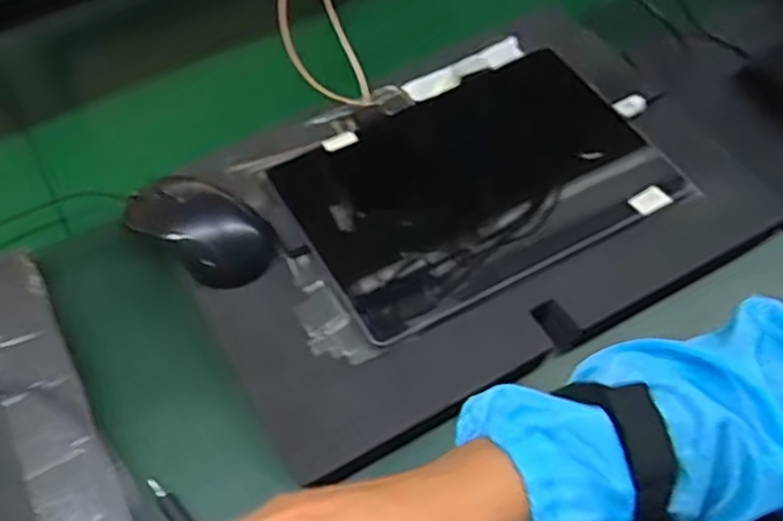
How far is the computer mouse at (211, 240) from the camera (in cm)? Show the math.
Endpoints: (146, 187), (263, 276)
Actual span ≈ 10.6 cm
Span in the image = √((263 − 146)² + (276 − 187)²) = 147 px
Focal length ≈ 710 px
Distance = focal length × actual span / span in the image = 710 × 10.6 / 147 = 51.2 cm
